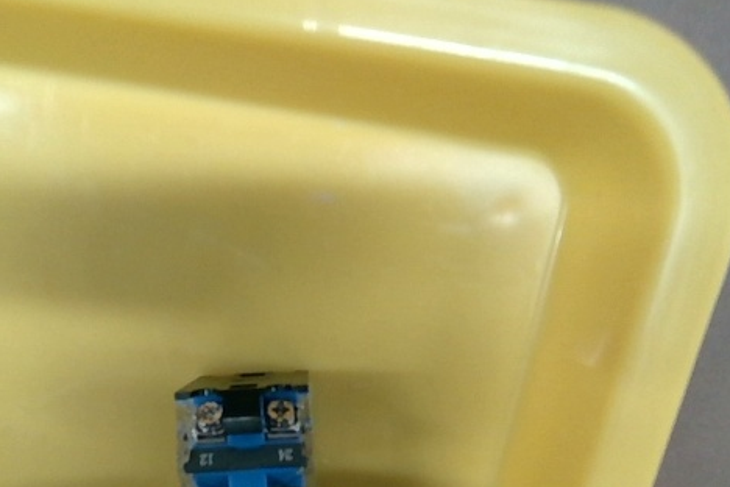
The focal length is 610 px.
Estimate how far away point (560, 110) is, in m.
0.120
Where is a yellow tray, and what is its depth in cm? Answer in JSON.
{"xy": [97, 183], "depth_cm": 14.8}
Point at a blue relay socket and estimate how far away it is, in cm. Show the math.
Pixel: (245, 426)
Edge pixels: (178, 464), (311, 457)
Apparent size = √((311 - 178)² + (464 - 457)²) = 133 px
Physical size ≈ 2.7 cm
Depth = focal length × physical size / apparent size = 610 × 2.7 / 133 = 12.4 cm
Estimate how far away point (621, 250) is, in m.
0.125
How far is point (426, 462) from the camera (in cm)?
15.6
